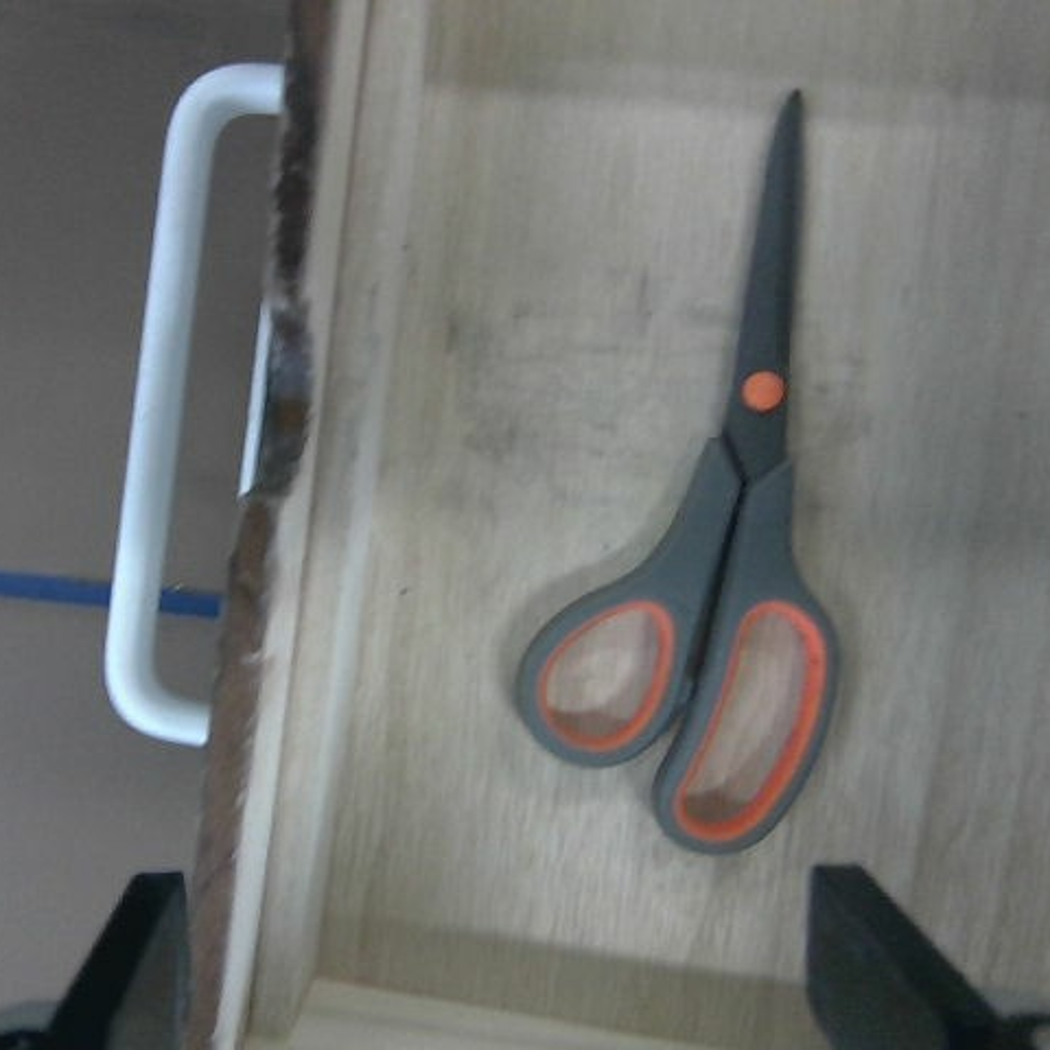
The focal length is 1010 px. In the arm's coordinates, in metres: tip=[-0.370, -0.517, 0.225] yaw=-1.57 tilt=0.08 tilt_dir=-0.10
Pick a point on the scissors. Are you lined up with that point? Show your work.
Scissors: at (709, 635)
Where the gripper would land: (455, 728)
Error right in the image ≈ 0.066 m
Error up in the image ≈ 0.026 m
Image right, in the arm's axes = (cos(yaw), sin(yaw)) = (cos(-1.57), sin(-1.57)) = (0.001, -1.000)
Image up, in the arm's axes = (-sin(yaw), cos(yaw)) = (1.000, 0.001)
Move = error right × image right + error up × image up = 0.066 × (0.001, -1.000) + 0.026 × (1.000, 0.001) = (0.026, -0.066) m
Goal = tip + move = (-0.370, -0.517) + (0.026, -0.066) = (-0.344, -0.583) m
Length of the move = √(0.026² + (-0.066)²) = 0.071 m
Lined up (within 0.02 m)? 0.071 ≥ 0.02, so no
